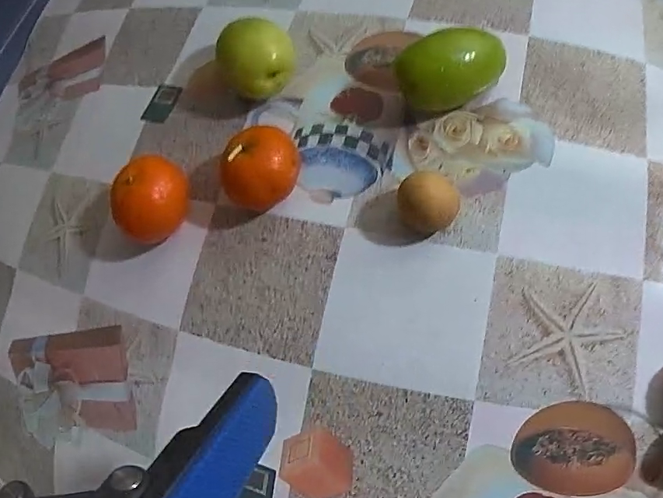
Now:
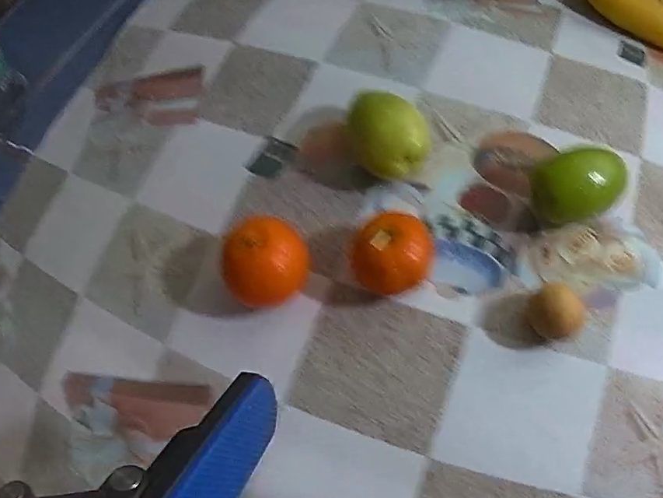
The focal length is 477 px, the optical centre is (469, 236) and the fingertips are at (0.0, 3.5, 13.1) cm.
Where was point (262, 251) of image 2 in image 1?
[140, 187]
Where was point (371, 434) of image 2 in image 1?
[256, 350]
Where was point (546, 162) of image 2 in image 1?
[407, 49]
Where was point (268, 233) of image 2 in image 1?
[145, 169]
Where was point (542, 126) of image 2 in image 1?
[418, 21]
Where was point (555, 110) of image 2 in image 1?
[434, 5]
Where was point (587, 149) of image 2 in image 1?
[450, 30]
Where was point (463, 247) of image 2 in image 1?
[335, 150]
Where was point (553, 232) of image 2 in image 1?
[430, 122]
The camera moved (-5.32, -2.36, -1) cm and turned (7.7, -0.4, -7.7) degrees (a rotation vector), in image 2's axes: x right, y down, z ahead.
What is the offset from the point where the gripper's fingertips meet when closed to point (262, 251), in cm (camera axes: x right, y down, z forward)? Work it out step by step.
Same point in image 1: (140, 187)
Lens distortion: too large to triangulate
Estimated depth ≈ 18.2 cm
Right of the camera ≈ -8.5 cm
Down from the camera ≈ 0.6 cm
Offset = (right, down, depth) − fingertips = (-8.5, 0.6, 18.2) − (0.0, 3.5, 13.1) = (-8.5, -2.9, 5.1) cm
Would closing now pinch that exact spot? no
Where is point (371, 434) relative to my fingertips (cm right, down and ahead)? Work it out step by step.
Same point in image 1: (256, 350)
Lens distortion: too large to triangulate
Estimated depth ≈ 18.4 cm
Right of the camera ≈ -4.1 cm
Down from the camera ≈ 8.3 cm
Offset = (right, down, depth) − fingertips = (-4.1, 8.3, 18.4) − (0.0, 3.5, 13.1) = (-4.1, 4.8, 5.3) cm
Would closing now pinch that exact spot? no
